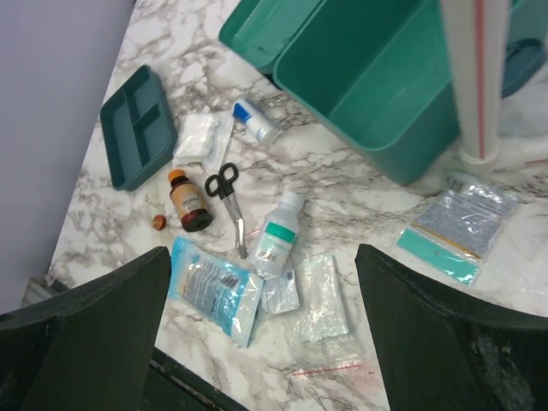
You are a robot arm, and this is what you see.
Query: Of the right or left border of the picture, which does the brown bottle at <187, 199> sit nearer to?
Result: Left
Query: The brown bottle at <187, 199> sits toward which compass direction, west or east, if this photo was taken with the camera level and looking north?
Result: West
